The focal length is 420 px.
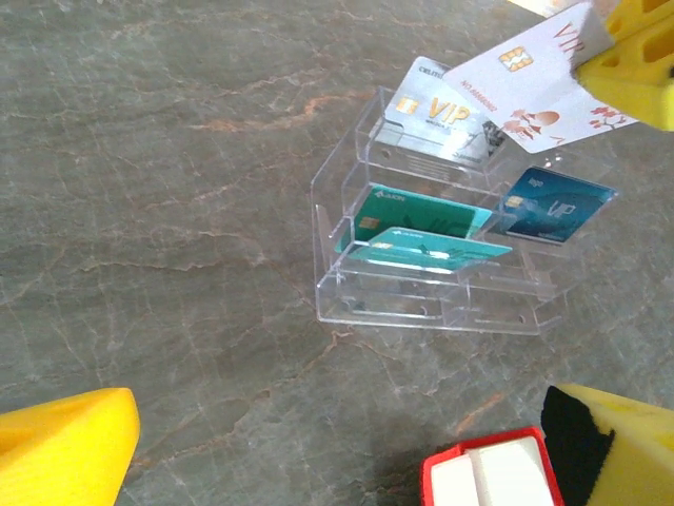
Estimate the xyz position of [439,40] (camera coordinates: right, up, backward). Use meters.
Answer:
(0.120, 0.238, -0.458)

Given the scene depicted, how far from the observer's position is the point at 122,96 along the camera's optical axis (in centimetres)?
26.3

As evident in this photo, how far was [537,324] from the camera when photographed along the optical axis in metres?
0.34

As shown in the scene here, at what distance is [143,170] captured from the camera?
25.0 centimetres

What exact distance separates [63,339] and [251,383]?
9.5cm

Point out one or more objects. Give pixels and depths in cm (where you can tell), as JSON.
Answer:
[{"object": "white card", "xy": [524, 94], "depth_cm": 17.5}, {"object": "clear slotted tray", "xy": [391, 299]}]

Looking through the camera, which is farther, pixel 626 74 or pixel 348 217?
pixel 348 217

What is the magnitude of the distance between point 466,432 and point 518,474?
1.59 inches

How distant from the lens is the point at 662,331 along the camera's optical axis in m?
0.42

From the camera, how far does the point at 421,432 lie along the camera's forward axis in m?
0.26

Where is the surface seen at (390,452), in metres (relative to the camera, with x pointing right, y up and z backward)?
(0.035, -0.118, -0.246)

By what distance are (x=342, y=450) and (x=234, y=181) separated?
0.18 meters

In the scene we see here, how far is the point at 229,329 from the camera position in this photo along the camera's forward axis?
0.768ft

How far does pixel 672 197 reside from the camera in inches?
21.76

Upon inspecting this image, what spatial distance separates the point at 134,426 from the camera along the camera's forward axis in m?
0.10

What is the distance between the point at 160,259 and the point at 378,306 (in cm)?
14.1

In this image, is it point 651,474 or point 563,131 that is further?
point 563,131

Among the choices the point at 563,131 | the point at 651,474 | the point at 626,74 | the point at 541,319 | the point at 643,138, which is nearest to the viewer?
the point at 651,474
